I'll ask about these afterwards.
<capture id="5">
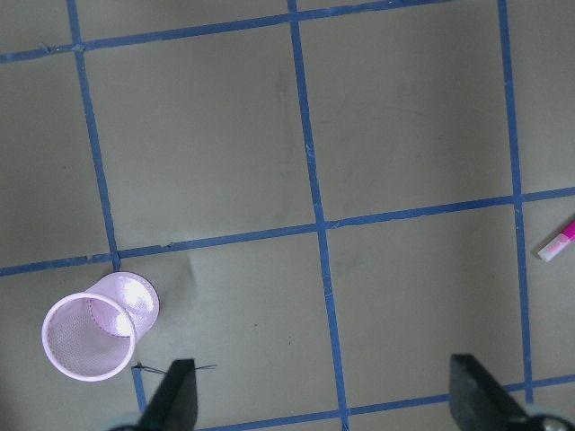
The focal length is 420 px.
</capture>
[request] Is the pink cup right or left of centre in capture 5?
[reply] Left.
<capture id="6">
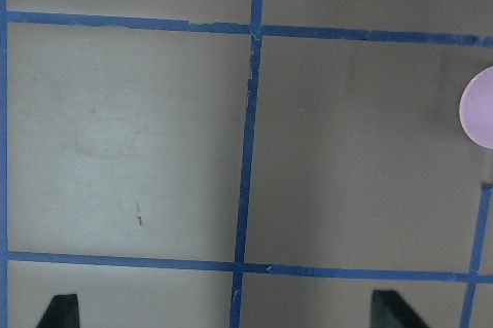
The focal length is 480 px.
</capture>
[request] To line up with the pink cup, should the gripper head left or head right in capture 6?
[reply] Right.
